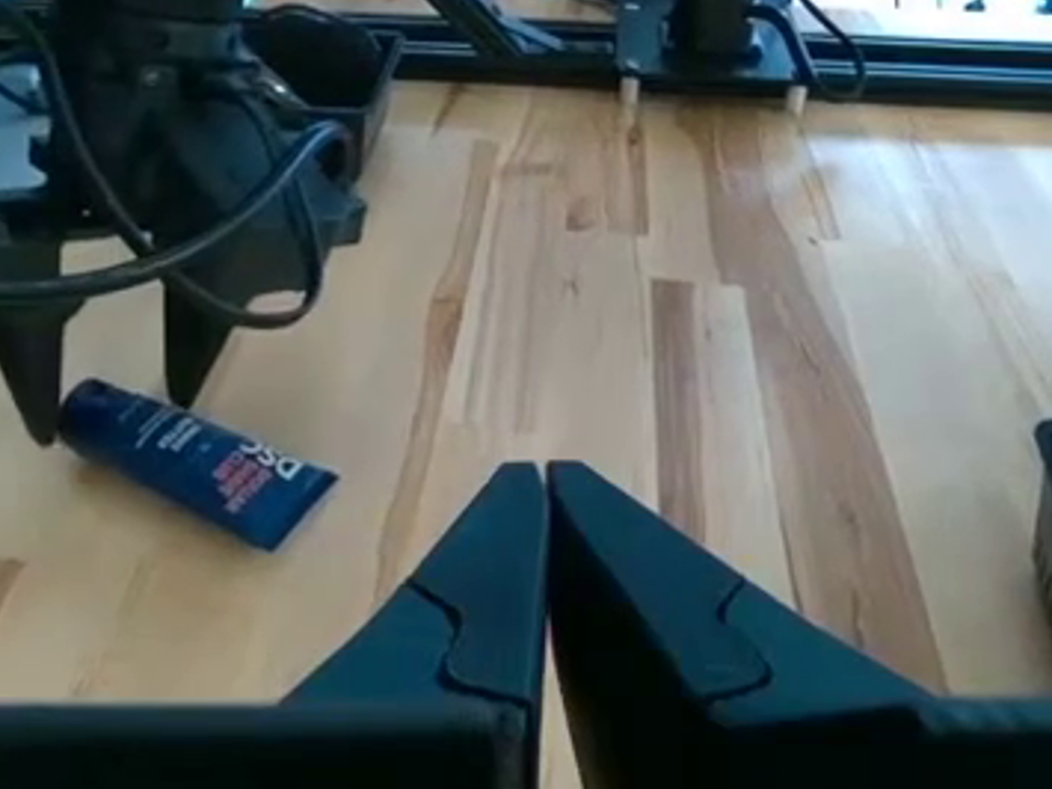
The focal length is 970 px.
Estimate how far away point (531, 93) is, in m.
0.642
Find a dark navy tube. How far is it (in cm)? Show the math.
Location: (217, 473)
Endpoints: (175, 498), (208, 422)
Span in the image = sqrt((208 - 175)**2 + (498 - 422)**2) = 83 px
Physical span ~ 3.1 cm
Distance from the camera = focal length * physical span / span in the image = 970 * 3.1 / 83 = 36.2 cm
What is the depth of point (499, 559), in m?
0.079
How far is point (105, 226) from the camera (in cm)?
31.3
